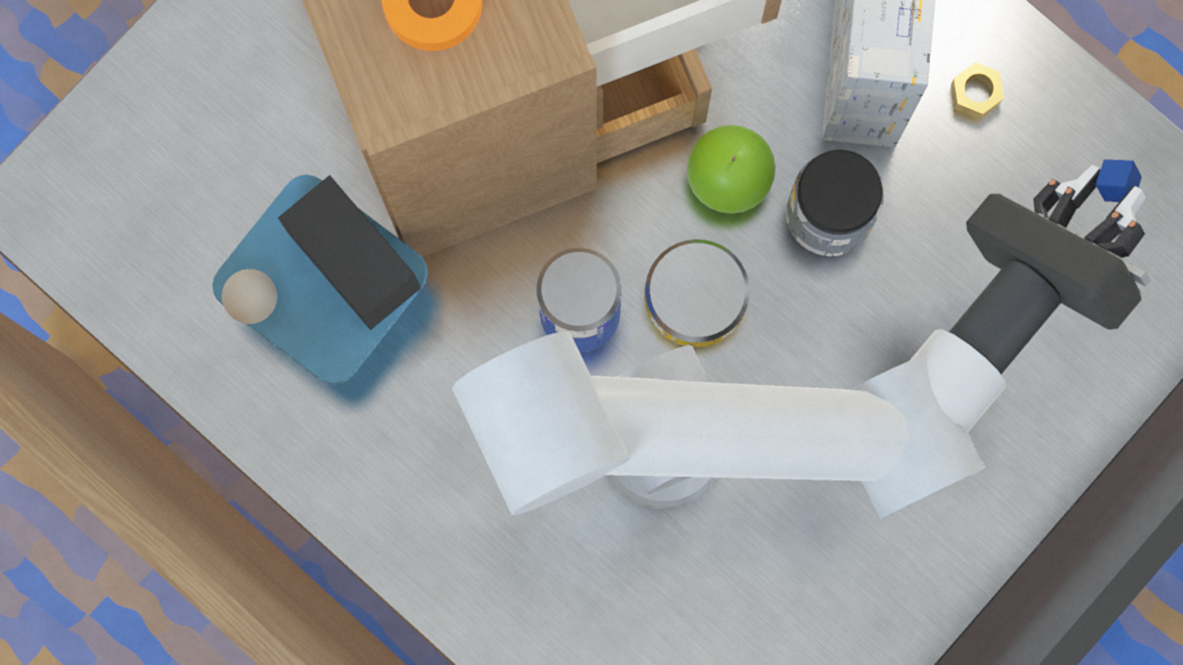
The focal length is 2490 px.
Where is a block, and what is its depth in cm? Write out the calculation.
Position in the image: (349, 252)
Endpoints: (303, 197), (397, 307)
Size in the image = √((397 − 303)² + (307 − 197)²) = 145 px
Real size ≈ 11.2 cm
Distance = focal length × real size / size in the image = 2490 × 11.2 / 145 = 192.3 cm
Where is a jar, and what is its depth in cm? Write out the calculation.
Position in the image: (835, 202)
Endpoints: (795, 182), (874, 222)
Size in the image = √((874 − 795)² + (222 − 182)²) = 89 px
Real size ≈ 7.0 cm
Distance = focal length × real size / size in the image = 2490 × 7.0 / 89 = 195.8 cm
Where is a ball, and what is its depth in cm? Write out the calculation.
Position in the image: (249, 296)
Endpoints: (230, 277), (268, 315)
Size in the image = √((268 − 230)² + (315 − 277)²) = 54 px
Real size ≈ 4.2 cm
Distance = focal length × real size / size in the image = 2490 × 4.2 / 54 = 193.7 cm
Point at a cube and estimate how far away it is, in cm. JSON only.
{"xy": [1117, 178], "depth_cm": 168.0}
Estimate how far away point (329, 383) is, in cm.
195.7
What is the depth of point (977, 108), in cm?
204.8
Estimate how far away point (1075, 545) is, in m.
2.062
